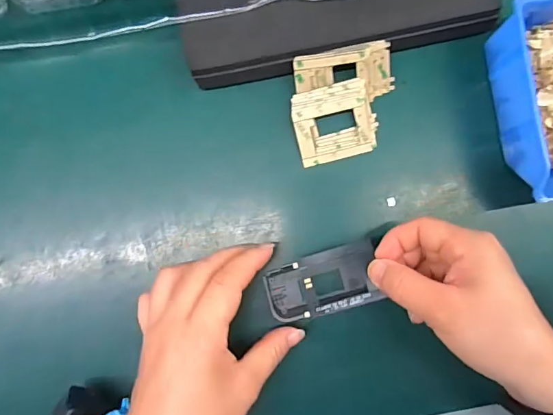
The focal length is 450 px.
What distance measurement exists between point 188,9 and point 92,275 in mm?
195

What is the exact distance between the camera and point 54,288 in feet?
1.092

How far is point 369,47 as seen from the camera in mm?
304

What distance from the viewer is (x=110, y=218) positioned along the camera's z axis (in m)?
0.335

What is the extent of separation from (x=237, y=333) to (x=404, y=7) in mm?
253

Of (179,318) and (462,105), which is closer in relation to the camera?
(179,318)

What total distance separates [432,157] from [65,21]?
291mm

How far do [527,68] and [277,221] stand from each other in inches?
7.64

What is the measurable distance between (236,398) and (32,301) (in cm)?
16.7

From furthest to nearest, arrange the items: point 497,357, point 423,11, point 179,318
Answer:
1. point 423,11
2. point 179,318
3. point 497,357

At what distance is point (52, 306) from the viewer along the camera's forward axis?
333mm

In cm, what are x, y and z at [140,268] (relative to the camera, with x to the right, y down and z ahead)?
(-9.4, 4.3, 33.1)

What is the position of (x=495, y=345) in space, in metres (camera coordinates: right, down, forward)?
(0.116, 0.073, 0.226)

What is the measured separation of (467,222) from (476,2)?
157 millimetres

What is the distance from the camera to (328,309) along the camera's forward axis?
29.3cm

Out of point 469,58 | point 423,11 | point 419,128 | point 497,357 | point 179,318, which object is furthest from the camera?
point 419,128

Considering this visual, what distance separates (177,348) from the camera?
10.05 inches

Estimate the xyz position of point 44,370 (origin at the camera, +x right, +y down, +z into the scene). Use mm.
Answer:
(-157, 112, 330)

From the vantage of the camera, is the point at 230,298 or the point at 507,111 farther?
the point at 507,111

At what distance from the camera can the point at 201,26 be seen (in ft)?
0.975

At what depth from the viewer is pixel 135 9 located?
0.300 m

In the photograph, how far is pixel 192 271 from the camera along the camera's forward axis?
0.286 metres

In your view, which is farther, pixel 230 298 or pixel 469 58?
pixel 469 58
